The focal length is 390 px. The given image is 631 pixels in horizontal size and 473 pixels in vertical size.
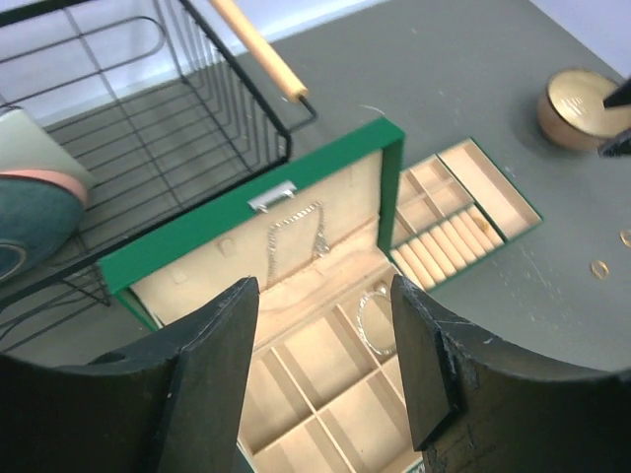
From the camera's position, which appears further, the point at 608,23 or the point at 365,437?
the point at 608,23

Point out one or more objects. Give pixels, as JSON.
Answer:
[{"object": "silver bracelet", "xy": [374, 319]}, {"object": "green box", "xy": [247, 225]}]

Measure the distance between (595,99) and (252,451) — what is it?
67.7 cm

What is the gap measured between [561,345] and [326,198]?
0.36 meters

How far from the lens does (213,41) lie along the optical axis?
41.9 cm

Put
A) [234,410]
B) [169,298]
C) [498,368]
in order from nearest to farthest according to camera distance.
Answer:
[498,368] < [234,410] < [169,298]

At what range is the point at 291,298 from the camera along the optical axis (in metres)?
0.38

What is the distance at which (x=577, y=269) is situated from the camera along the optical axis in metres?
0.50

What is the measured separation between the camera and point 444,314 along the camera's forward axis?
0.339 feet

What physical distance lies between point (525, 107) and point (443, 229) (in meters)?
0.29

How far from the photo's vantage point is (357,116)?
1.914 ft

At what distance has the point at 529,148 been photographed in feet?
1.91

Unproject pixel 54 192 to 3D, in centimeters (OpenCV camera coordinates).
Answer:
(-23.6, -4.0, 33.9)

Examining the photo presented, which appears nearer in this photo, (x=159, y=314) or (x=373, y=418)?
(x=159, y=314)

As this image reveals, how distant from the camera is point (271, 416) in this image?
399 millimetres

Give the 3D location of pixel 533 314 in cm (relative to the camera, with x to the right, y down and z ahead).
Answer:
(26.4, 9.6, 47.3)

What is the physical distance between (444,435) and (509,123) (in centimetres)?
62.3

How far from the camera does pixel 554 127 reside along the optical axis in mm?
547
